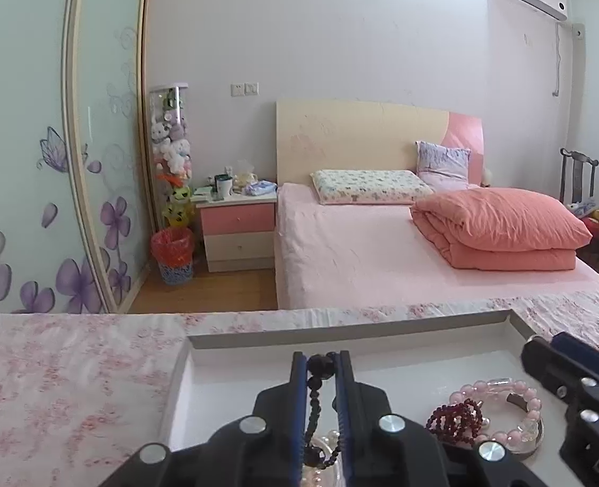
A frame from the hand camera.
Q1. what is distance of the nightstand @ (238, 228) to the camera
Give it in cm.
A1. Roughly 190.9 cm.

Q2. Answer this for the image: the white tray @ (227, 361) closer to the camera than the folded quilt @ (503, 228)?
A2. Yes.

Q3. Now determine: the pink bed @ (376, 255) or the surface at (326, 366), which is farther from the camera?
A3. The pink bed @ (376, 255).

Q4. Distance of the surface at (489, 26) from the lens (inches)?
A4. Roughly 71.3 in.

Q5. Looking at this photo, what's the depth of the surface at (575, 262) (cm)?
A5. Roughly 106.7 cm.

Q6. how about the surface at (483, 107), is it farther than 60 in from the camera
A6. Yes.

